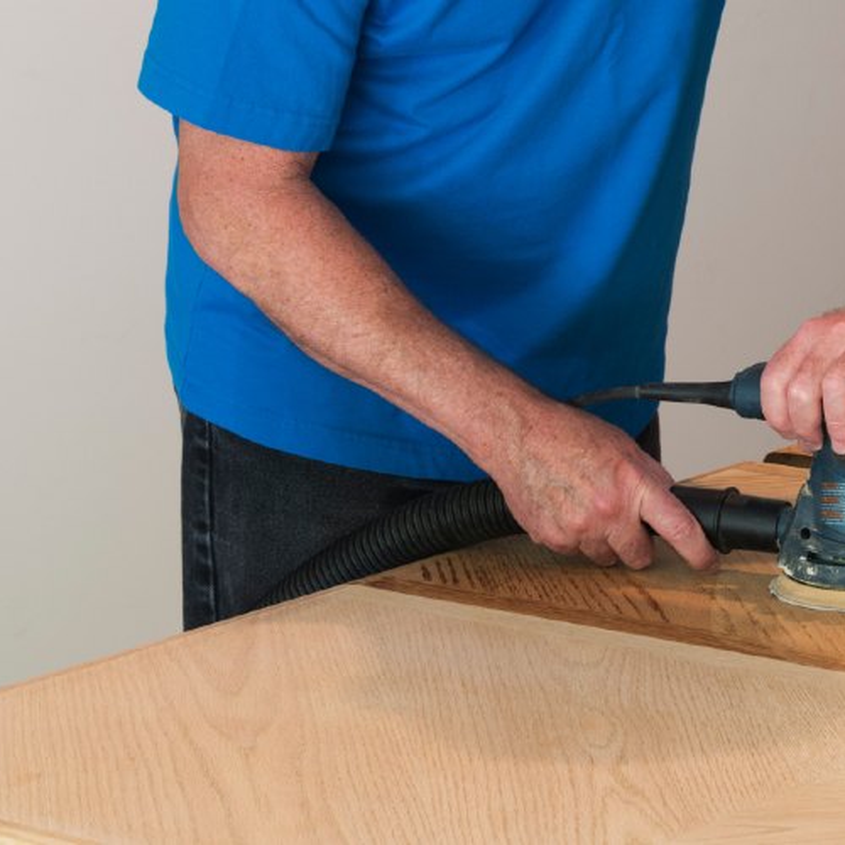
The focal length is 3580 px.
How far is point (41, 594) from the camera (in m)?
3.476
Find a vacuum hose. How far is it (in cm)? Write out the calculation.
Pixel: (496, 523)
Opposite edges: (257, 600), (788, 507)
Size in the image = sqrt((788 - 257)^2 + (600 - 507)^2) = 539 px
Actual size ≈ 37.1 cm
Distance = focal length * actual size / size in the image = 3580 * 37.1 / 539 = 246.4 cm
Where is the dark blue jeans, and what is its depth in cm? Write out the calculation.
Pixel: (269, 514)
Opposite edges: (183, 539), (654, 426)
Size in the image = sqrt((654 - 183)^2 + (539 - 426)^2) = 484 px
Actual size ≈ 35.8 cm
Distance = focal length * actual size / size in the image = 3580 * 35.8 / 484 = 264.8 cm
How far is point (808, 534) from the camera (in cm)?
233.6
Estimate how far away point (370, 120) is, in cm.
250.4
